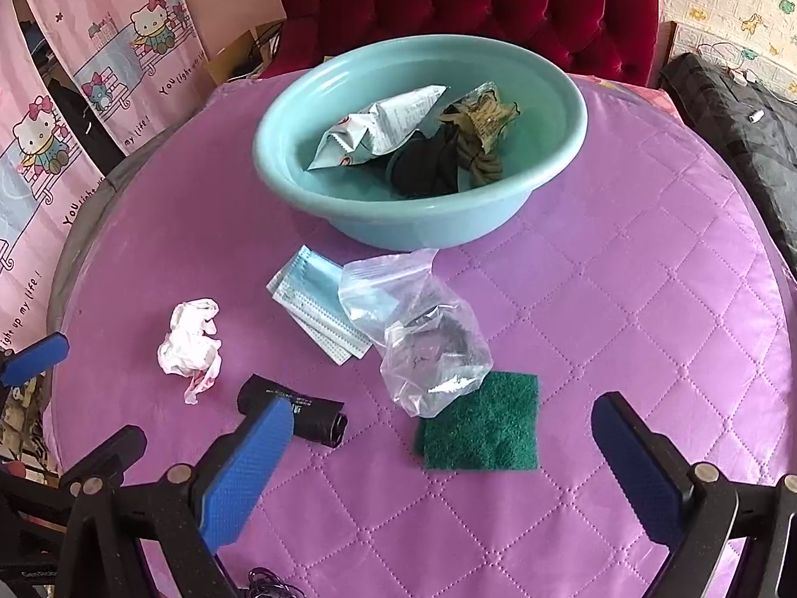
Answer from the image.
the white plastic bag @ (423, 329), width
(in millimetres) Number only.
59
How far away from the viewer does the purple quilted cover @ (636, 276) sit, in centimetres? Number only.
26.4
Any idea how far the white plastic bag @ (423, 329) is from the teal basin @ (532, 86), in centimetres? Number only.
24.8
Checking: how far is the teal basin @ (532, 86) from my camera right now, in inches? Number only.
11.6
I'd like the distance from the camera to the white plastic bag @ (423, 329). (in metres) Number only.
0.205
